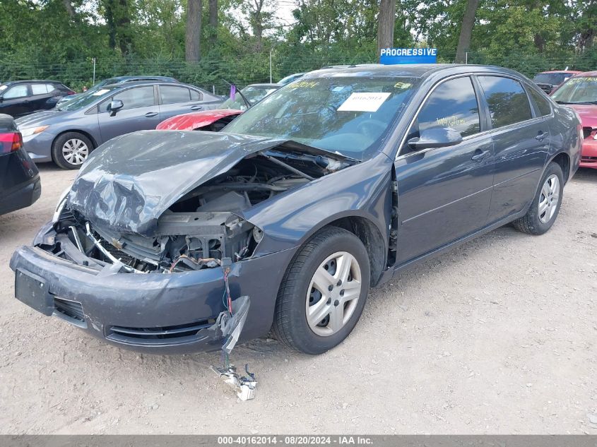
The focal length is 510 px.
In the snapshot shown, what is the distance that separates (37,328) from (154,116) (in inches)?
275

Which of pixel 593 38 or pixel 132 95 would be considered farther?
pixel 593 38

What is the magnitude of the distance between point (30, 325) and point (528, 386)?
3.26 m

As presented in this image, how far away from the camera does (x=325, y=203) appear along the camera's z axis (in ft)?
9.80

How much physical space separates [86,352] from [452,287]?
109 inches

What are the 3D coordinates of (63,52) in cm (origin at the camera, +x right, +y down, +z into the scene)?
(-987, -720, 2142)

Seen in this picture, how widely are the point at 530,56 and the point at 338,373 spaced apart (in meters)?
23.2

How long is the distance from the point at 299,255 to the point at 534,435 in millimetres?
1498

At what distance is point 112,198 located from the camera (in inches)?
118

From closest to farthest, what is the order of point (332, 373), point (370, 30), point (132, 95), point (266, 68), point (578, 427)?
point (578, 427) < point (332, 373) < point (132, 95) < point (266, 68) < point (370, 30)

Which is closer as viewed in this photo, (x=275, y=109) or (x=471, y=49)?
(x=275, y=109)

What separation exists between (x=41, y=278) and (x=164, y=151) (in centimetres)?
105

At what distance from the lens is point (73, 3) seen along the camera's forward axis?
1010 inches

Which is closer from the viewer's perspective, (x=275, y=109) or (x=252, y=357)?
(x=252, y=357)

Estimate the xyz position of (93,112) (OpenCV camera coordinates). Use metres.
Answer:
(-3.79, -2.05, 9.41)

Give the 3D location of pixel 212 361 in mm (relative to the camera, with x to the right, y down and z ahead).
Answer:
(-535, 855, 3156)

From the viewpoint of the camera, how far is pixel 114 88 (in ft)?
32.9

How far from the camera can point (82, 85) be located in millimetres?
20219

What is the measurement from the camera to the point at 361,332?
3480mm

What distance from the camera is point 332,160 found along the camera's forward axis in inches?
132

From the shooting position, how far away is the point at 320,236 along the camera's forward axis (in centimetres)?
299

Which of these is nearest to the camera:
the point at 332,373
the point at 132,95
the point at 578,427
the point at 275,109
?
the point at 578,427

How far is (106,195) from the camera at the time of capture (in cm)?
303
